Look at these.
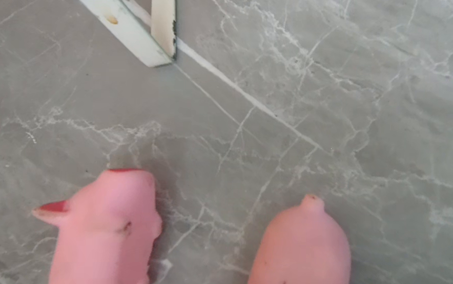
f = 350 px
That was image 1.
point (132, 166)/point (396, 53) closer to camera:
point (396, 53)
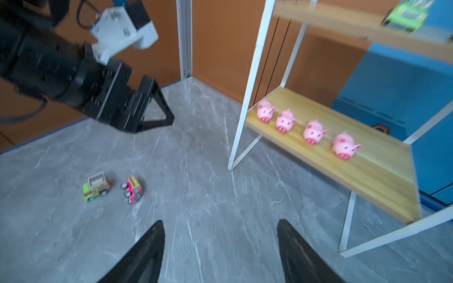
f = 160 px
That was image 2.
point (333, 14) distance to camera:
201 millimeters
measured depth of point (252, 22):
514 millimeters
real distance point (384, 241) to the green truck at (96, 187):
514 millimeters
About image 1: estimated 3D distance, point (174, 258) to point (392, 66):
110 millimeters
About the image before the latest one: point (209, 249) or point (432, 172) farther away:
point (209, 249)
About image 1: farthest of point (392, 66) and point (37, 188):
point (37, 188)
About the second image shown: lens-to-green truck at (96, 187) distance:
325 millimeters
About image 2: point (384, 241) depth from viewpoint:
244 millimeters
